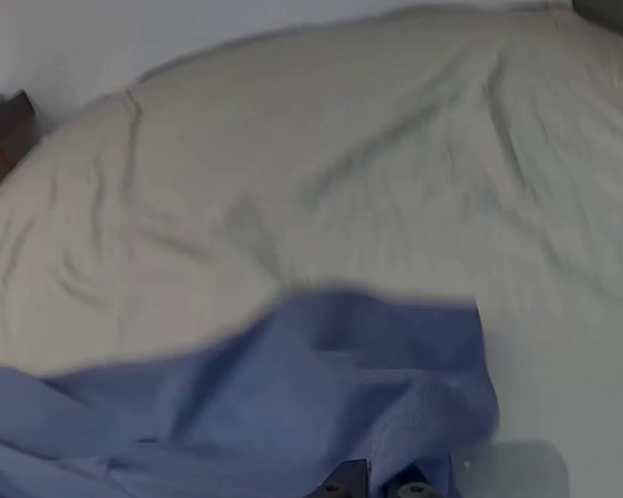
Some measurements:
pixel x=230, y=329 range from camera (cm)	28.9
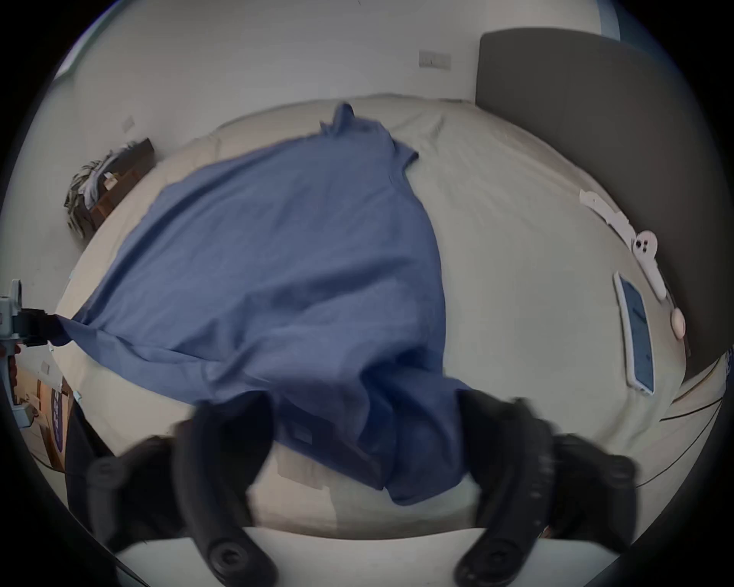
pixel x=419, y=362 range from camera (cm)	10.5
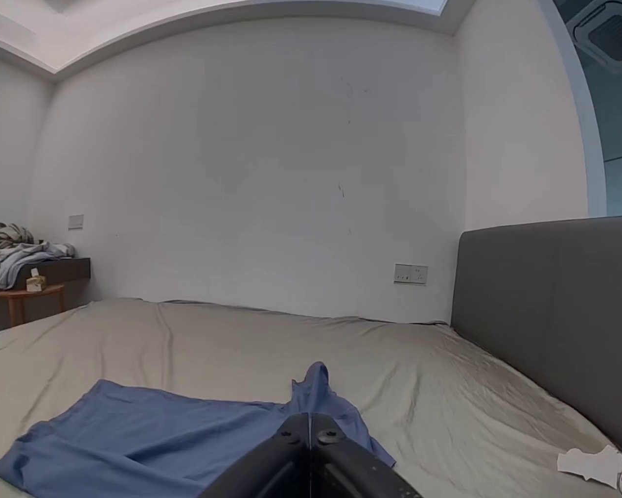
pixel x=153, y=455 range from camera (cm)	31.3
